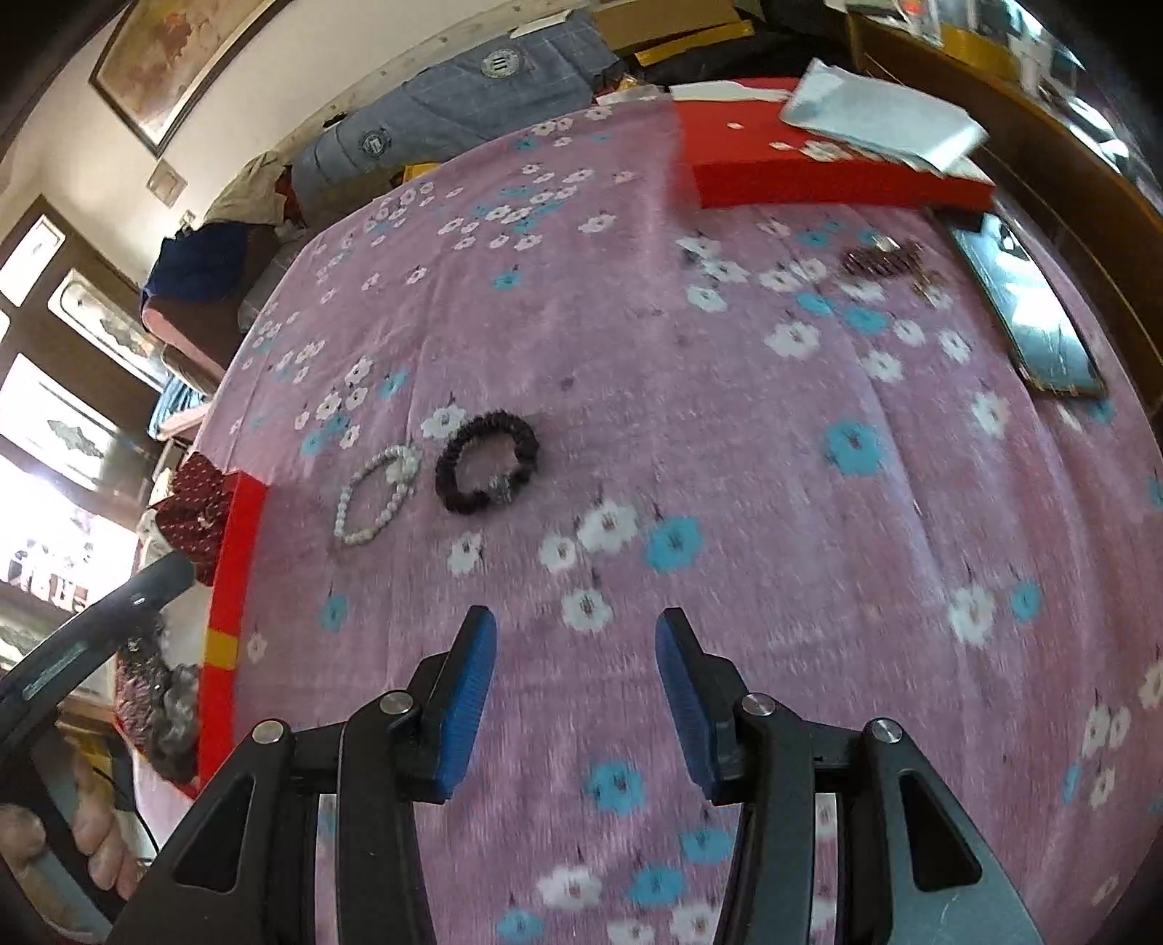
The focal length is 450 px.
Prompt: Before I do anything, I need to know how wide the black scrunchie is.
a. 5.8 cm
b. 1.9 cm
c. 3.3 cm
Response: a.

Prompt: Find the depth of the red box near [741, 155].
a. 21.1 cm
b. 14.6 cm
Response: a.

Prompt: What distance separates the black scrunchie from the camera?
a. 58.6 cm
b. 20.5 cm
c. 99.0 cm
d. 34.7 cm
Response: b.

